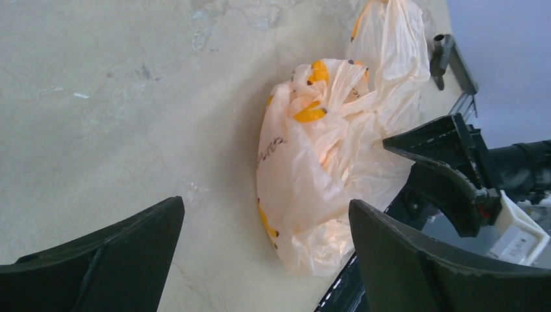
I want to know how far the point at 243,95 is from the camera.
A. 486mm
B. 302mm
B
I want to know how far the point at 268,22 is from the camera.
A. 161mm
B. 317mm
B
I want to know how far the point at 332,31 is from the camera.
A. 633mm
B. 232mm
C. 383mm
C
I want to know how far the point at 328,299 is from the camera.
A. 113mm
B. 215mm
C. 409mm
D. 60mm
C
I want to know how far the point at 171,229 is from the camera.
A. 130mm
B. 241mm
A
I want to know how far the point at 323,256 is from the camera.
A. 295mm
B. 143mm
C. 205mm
A
